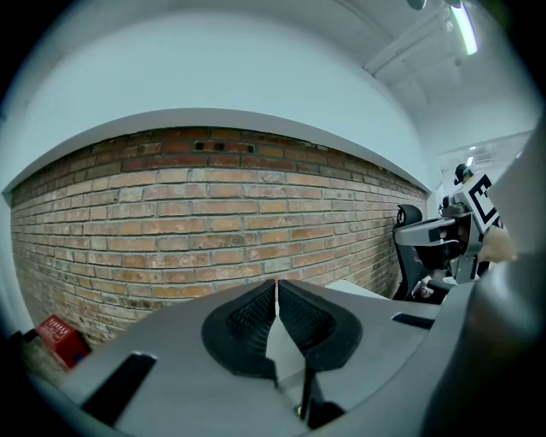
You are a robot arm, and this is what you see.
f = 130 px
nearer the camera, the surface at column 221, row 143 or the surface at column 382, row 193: the surface at column 221, row 143
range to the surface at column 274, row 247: 48.0 centimeters
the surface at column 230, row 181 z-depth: 43.4 centimeters
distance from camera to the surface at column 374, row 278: 71.6 centimeters
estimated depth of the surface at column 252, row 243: 45.2 centimeters
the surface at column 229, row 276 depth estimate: 41.8 centimeters
